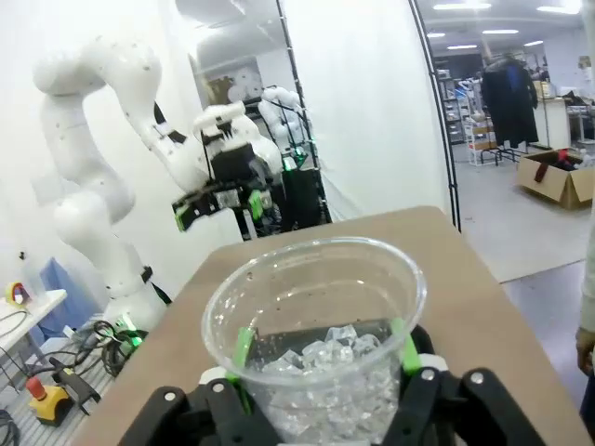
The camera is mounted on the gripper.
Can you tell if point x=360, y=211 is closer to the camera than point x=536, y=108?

Yes

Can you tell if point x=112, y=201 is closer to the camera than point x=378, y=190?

Yes

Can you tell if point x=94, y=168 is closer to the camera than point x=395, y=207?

Yes

